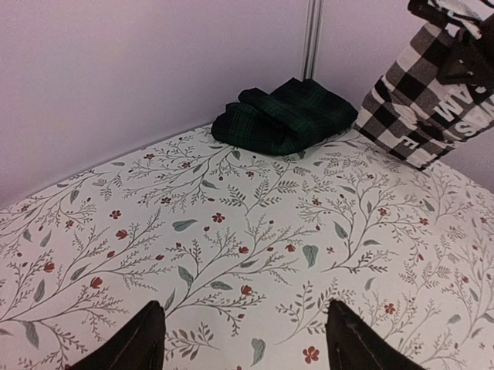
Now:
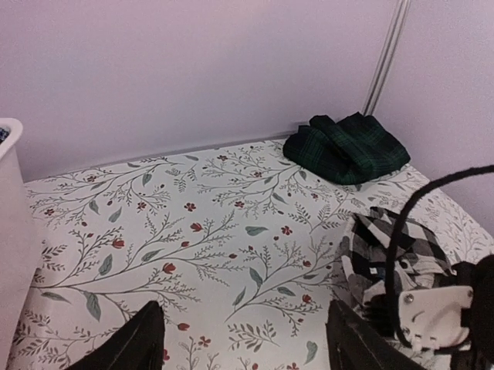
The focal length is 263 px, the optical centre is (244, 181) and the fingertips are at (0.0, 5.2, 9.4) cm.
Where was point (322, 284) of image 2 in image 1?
[263, 269]
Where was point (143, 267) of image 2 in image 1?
[72, 287]
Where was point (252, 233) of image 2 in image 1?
[179, 228]
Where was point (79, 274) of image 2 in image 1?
[18, 304]
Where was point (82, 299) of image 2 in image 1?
[21, 329]
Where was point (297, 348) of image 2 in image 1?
[240, 349]
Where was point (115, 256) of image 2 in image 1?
[47, 280]
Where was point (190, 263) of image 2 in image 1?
[116, 273]
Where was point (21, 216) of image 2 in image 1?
out of view
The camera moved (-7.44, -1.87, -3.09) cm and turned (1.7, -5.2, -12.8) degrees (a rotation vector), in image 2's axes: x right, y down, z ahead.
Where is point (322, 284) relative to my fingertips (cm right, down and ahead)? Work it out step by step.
Match in image 1: (263, 269)
Lens distortion: too large to triangulate
Depth ≈ 30.4 cm
Right of the camera ≈ 9.7 cm
Down from the camera ≈ 12.9 cm
From the fingertips = (right, down, depth) - fingertips = (9.7, 12.9, 30.4) - (0.0, 5.2, 9.4) = (9.7, 7.7, 21.0) cm
Is that point where the fingertips would close? no
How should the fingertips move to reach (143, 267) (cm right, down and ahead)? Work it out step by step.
Match in image 1: (72, 287)
Lens distortion: too large to triangulate
Depth ≈ 27.9 cm
Right of the camera ≈ -11.8 cm
Down from the camera ≈ 10.0 cm
From the fingertips = (right, down, depth) - fingertips = (-11.8, 10.0, 27.9) - (0.0, 5.2, 9.4) = (-11.8, 4.8, 18.5) cm
Is that point where the fingertips would close? no
